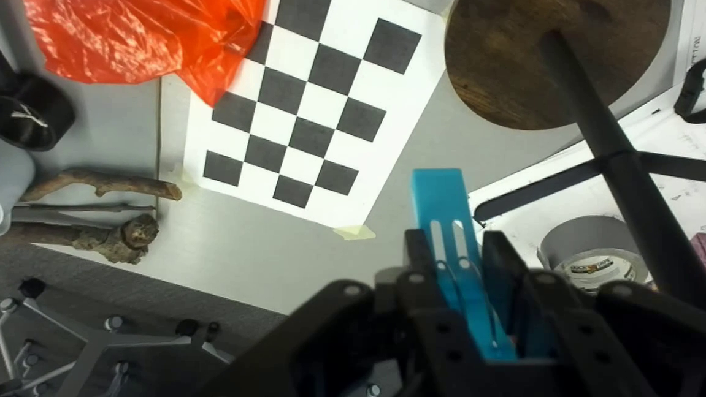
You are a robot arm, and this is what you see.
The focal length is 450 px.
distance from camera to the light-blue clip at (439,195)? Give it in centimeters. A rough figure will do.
19cm
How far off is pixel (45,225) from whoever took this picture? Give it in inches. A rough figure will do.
23in
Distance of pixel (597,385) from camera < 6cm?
Nope
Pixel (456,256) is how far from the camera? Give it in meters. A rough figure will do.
0.17m
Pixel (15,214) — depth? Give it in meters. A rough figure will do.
0.58m
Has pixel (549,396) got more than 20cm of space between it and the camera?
Nope
